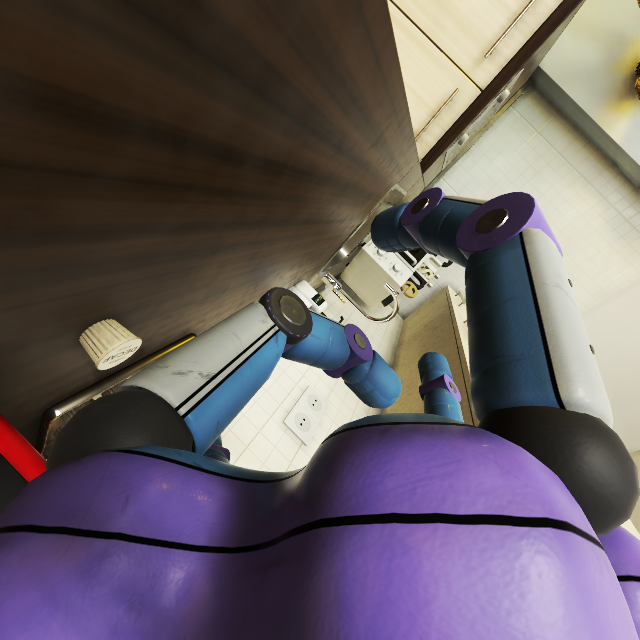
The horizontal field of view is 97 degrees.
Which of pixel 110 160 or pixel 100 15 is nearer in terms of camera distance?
pixel 100 15

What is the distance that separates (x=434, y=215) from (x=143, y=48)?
130 mm

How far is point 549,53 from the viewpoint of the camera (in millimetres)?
1158

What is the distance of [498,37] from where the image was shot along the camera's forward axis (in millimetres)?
878

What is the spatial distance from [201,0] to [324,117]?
0.151 m

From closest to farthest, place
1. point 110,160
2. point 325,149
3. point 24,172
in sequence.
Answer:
point 24,172, point 110,160, point 325,149

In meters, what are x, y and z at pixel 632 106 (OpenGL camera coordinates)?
(1.244, 0.850, -1.128)

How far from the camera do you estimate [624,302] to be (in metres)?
1.448

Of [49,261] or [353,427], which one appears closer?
[353,427]

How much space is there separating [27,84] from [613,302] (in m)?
2.115

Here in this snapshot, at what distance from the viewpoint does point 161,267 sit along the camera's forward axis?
9.20 inches

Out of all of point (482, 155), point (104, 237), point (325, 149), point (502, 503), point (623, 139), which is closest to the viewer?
point (502, 503)

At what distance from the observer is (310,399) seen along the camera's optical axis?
79.4 cm

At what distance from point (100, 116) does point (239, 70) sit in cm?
7.5

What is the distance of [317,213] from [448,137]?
0.848 metres

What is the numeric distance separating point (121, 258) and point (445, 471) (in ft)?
0.739

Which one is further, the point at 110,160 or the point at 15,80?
the point at 110,160

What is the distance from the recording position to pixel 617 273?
1416mm

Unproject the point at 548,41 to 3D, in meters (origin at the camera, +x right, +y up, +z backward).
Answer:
(0.715, 0.871, -0.886)

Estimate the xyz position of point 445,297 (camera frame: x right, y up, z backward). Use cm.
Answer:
(66.7, 12.0, -150.6)

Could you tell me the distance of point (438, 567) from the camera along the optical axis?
2.3 cm

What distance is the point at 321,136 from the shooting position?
268 millimetres

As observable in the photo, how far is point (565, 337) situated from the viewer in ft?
0.177
